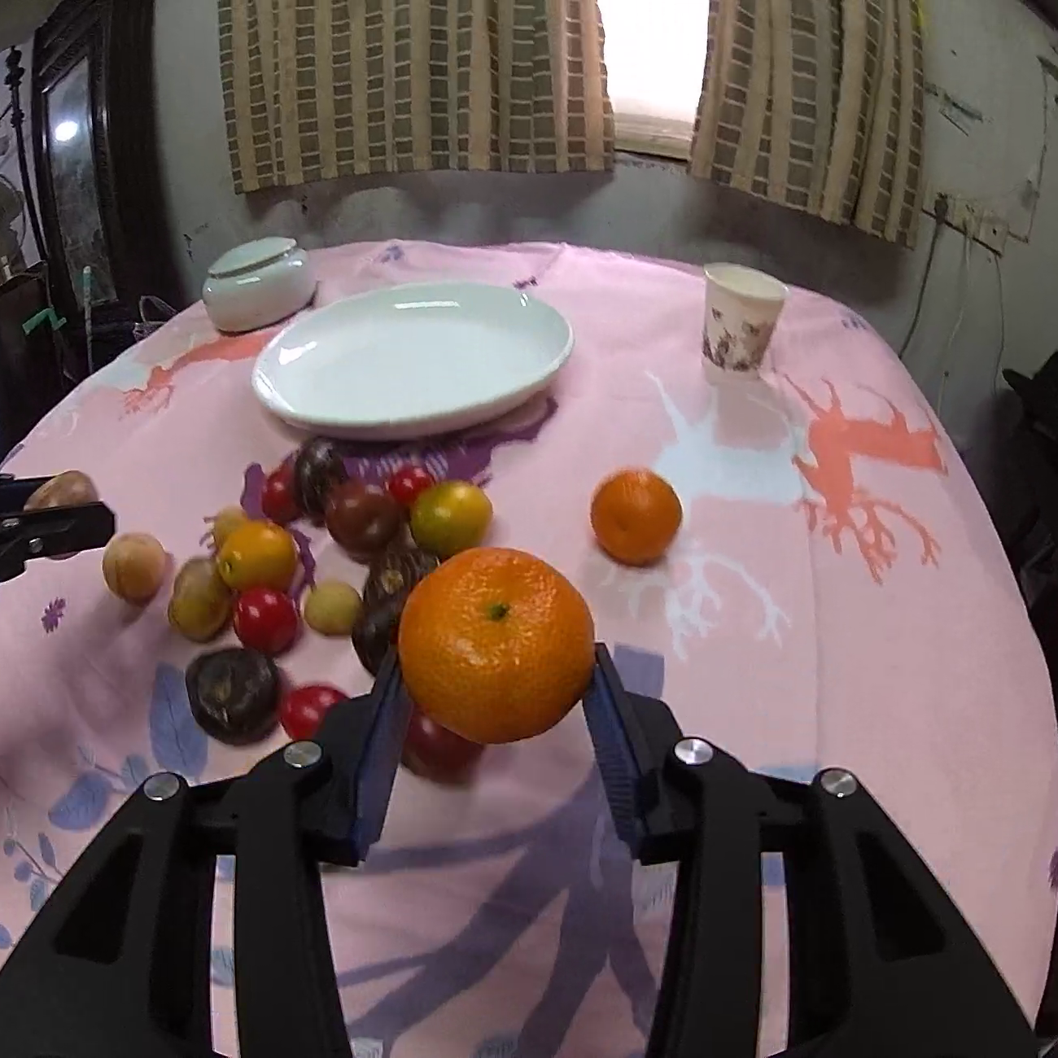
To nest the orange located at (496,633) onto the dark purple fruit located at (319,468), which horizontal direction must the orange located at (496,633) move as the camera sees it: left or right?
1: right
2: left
2
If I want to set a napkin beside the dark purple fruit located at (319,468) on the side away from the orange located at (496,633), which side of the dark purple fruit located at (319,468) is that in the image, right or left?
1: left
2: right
1
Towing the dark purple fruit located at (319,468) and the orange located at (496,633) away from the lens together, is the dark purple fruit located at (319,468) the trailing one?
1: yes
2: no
2
